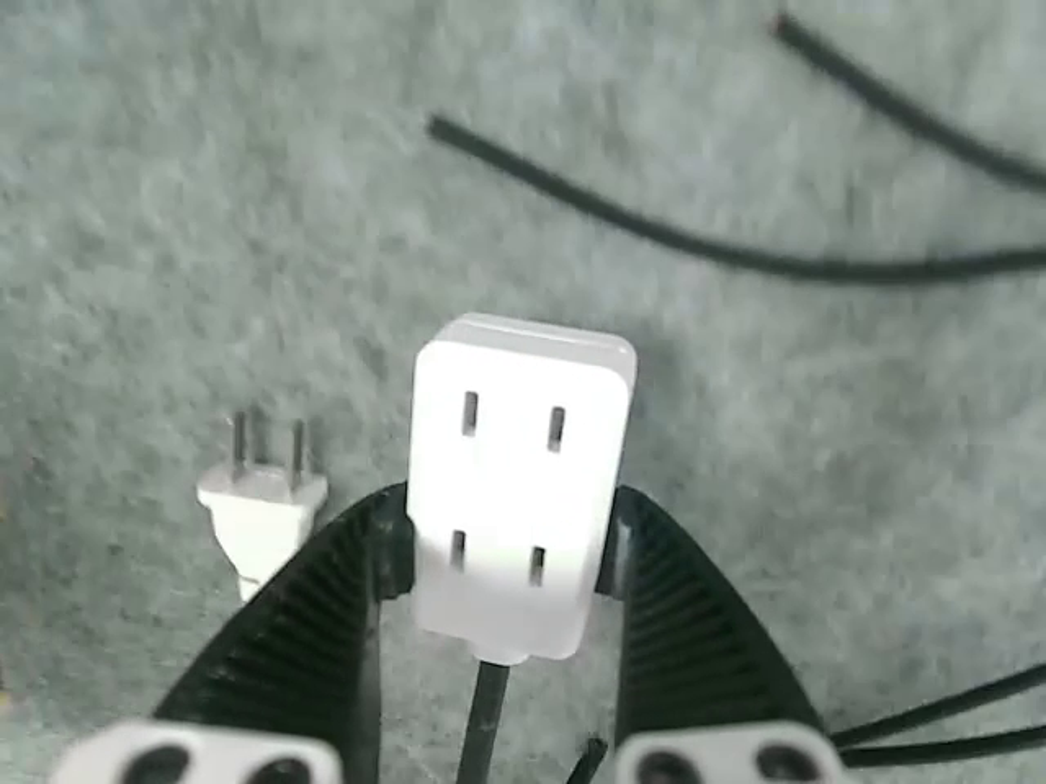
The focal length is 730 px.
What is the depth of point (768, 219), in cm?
12.7
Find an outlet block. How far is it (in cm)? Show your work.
Location: (518, 407)
Opposite edges: (408, 483), (613, 499)
Apparent size = √((613 - 408)² + (499 - 483)²) = 206 px
Real size ≈ 3.4 cm
Distance = focal length × real size / apparent size = 730 × 3.4 / 206 = 12.0 cm
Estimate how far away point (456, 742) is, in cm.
19.6
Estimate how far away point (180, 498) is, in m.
0.166
